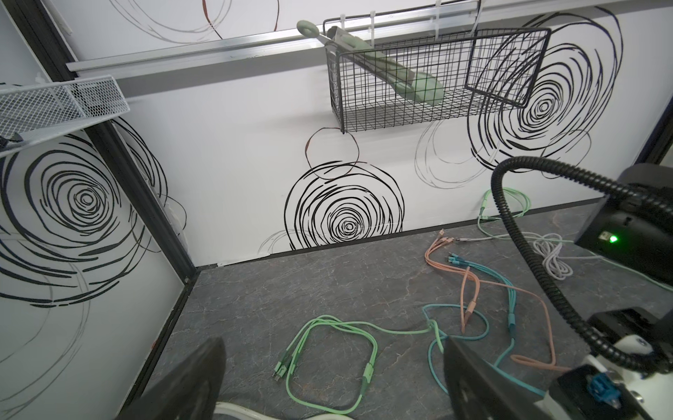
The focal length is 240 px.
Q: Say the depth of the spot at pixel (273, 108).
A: 47.8 cm.
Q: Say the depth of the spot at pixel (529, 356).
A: 34.7 cm.
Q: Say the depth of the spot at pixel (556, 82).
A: 49.9 cm.
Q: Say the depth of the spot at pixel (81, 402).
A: 34.8 cm.
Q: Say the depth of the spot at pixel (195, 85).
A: 44.5 cm.
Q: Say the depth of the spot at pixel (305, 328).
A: 42.8 cm.
